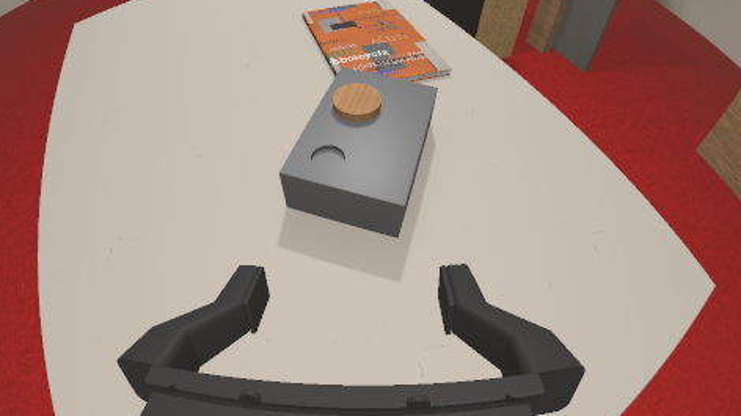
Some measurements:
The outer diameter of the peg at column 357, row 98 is 4.8 centimetres.
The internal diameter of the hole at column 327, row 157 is 3.0 centimetres.
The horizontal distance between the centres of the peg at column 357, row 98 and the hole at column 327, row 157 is 7.3 centimetres.
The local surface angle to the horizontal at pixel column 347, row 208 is 90 degrees.
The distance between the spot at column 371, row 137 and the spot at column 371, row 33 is 26.1 centimetres.
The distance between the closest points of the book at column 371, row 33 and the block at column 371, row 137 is 1.3 centimetres.
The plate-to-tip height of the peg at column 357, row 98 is 1.0 centimetres.
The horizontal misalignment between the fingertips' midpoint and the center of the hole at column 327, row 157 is 16.9 centimetres.
